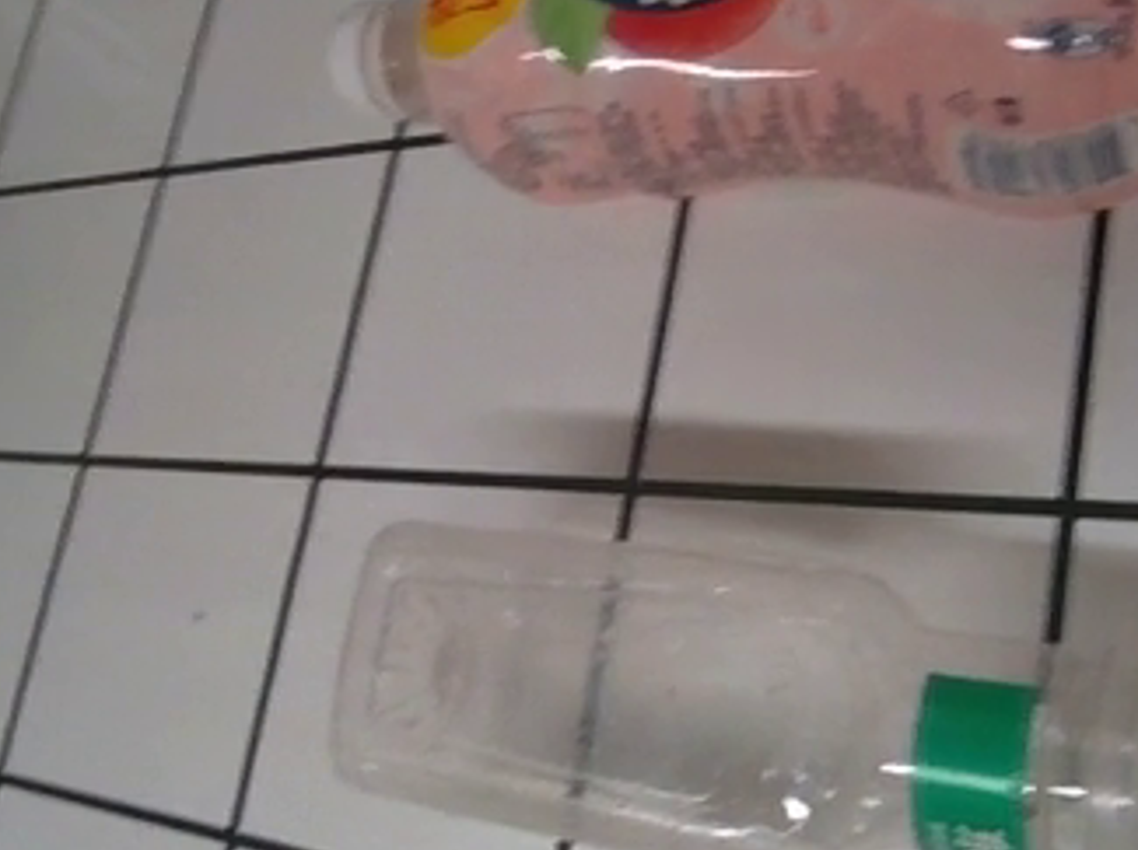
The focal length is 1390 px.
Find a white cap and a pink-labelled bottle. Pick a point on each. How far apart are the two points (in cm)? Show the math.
White cap: pixel (355, 50), depth: about 34.6 cm
Pink-labelled bottle: pixel (1006, 29), depth: about 24.5 cm
Difference across the image: about 13.4 cm
Depth difference = 34.6 - 24.5 = 10.1 cm
Total distance = sqrt(difference across the image^2 + depth difference^2) = sqrt(13.4^2 + 10.1^2) = 16.8 cm
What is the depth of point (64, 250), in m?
0.47
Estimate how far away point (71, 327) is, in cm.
45.9
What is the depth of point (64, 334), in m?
0.46
